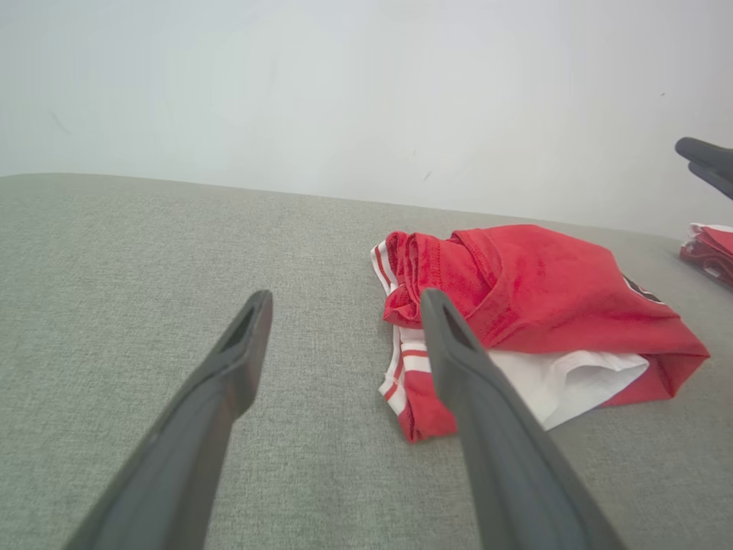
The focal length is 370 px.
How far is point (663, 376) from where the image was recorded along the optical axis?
10.46 inches

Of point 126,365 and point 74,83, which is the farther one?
point 74,83

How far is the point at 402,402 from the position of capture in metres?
0.206

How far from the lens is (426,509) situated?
180 mm

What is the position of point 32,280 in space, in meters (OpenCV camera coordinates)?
(-0.244, 0.004, 0.248)

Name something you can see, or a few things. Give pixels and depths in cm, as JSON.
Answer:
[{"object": "garment", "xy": [533, 305], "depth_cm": 23.9}]

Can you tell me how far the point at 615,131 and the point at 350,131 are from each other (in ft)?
1.577

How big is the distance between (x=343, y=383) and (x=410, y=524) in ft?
0.272

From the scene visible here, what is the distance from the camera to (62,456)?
16.1 centimetres

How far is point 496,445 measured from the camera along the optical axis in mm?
66

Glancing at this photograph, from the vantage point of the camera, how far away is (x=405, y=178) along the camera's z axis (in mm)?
672

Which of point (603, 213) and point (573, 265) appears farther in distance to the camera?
point (603, 213)

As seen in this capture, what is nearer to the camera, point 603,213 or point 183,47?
point 183,47

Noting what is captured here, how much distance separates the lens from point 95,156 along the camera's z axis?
57.3cm

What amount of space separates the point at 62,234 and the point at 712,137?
1.033 meters

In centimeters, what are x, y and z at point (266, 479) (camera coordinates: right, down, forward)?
(-4.9, 10.1, 17.3)

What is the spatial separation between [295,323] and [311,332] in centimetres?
1.3

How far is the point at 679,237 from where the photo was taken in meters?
0.826
